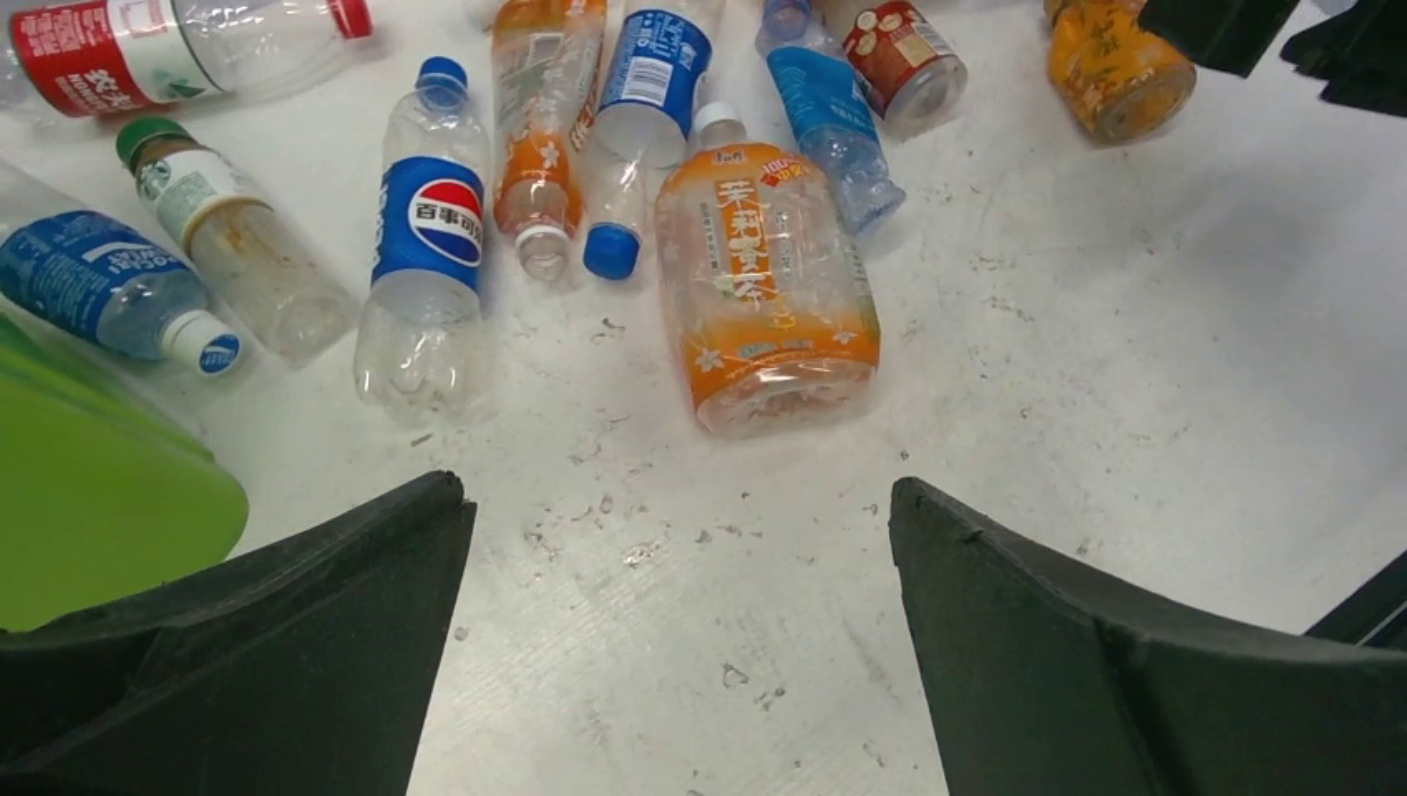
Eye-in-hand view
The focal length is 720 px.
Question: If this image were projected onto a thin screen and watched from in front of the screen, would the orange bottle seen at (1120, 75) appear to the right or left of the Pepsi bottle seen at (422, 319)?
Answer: Right

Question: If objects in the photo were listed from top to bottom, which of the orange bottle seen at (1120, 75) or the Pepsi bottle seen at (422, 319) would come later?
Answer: The Pepsi bottle

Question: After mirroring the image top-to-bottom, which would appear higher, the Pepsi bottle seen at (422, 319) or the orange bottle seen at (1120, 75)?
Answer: The Pepsi bottle

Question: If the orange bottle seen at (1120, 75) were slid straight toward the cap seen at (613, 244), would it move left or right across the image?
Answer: Left

